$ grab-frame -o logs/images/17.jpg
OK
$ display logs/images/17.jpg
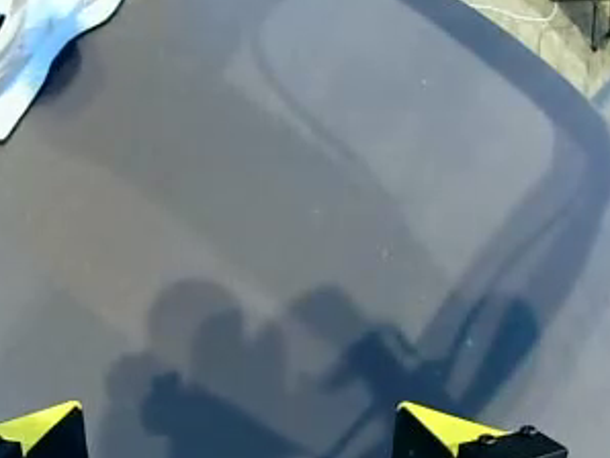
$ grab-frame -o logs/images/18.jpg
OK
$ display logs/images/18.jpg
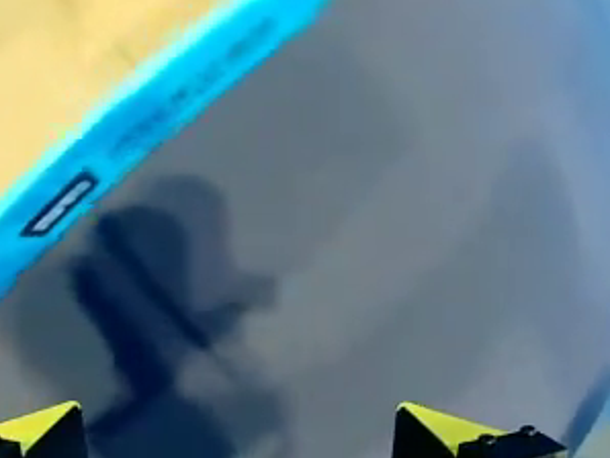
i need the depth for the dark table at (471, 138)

About 41.1 cm.

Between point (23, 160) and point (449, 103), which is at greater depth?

Point (449, 103).

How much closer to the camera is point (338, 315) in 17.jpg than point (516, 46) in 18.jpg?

12.0 cm.

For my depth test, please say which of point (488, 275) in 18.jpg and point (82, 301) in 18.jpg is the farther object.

Point (488, 275) in 18.jpg.

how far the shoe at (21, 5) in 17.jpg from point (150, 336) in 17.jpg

About 28.2 cm.

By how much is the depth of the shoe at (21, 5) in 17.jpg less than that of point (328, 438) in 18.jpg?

10.4 cm.

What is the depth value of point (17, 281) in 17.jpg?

About 28.3 cm.

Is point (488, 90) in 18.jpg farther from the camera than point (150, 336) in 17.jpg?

Yes.

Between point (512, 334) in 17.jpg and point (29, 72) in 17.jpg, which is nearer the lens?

Point (29, 72) in 17.jpg.

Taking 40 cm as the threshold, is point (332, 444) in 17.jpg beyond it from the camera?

No.

